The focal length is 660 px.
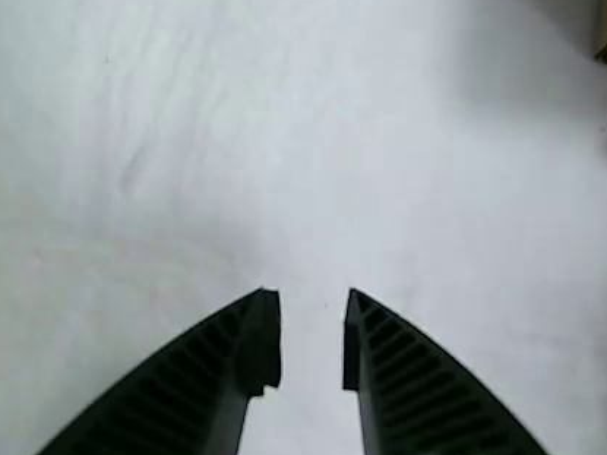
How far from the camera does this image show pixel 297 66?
170 millimetres

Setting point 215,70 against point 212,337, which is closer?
point 212,337

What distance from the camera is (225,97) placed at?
0.168 metres

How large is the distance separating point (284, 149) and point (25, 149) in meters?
0.065

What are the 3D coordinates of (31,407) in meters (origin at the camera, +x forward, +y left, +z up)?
(0.155, 0.063, -0.042)

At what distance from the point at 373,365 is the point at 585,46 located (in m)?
0.110

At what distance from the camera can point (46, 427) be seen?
15.5 cm

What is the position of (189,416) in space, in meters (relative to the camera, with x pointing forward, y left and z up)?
(0.099, 0.017, -0.028)

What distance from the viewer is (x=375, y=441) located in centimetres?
9.4

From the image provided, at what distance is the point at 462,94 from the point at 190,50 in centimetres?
7.1

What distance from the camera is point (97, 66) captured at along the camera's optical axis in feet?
0.559

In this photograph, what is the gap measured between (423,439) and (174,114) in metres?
0.108

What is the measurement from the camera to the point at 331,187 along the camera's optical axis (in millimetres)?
164

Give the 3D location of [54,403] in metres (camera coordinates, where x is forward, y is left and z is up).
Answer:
(0.155, 0.058, -0.041)

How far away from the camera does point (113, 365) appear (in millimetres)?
157

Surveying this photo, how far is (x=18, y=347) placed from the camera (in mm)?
158

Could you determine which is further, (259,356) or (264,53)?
(264,53)

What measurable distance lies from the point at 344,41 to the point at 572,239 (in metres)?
0.076

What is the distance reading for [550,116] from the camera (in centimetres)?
16.6

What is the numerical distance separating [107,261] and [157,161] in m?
0.027

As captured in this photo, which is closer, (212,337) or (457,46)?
(212,337)
